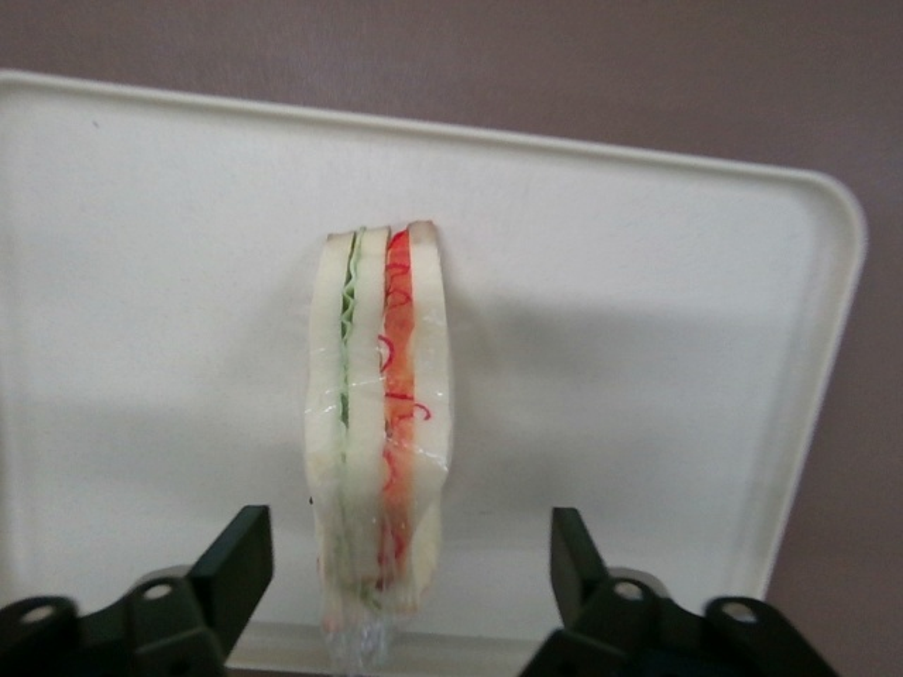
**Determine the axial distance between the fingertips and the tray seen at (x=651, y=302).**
0.091 m

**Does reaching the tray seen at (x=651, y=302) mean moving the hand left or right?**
right

